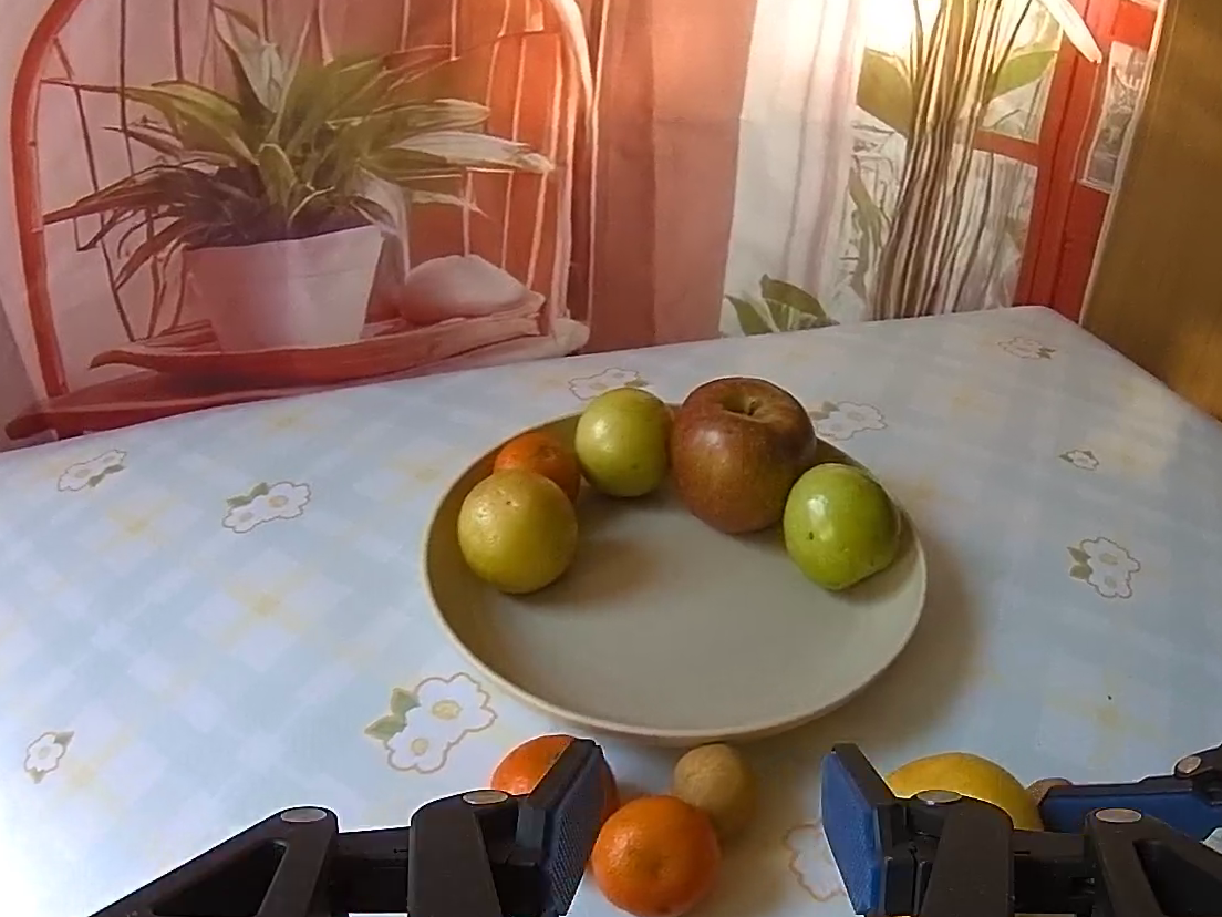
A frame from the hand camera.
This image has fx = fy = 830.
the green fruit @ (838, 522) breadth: 0.044 m
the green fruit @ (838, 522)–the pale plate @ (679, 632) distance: 0.074 m
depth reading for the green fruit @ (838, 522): 0.314 m
